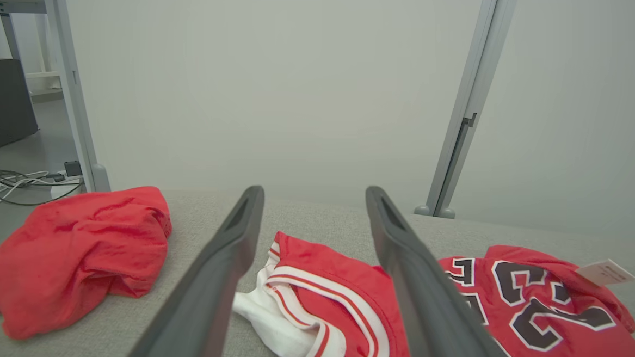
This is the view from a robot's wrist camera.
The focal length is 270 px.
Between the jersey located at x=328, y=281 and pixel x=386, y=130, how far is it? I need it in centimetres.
48.7 centimetres
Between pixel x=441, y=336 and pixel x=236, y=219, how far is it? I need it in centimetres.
6.5 centimetres
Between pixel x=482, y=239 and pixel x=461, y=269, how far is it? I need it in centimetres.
16.4 centimetres
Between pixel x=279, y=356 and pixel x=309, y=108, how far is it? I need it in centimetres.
55.1 centimetres
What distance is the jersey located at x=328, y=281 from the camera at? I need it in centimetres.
25.4 centimetres
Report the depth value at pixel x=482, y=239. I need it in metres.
0.380 metres
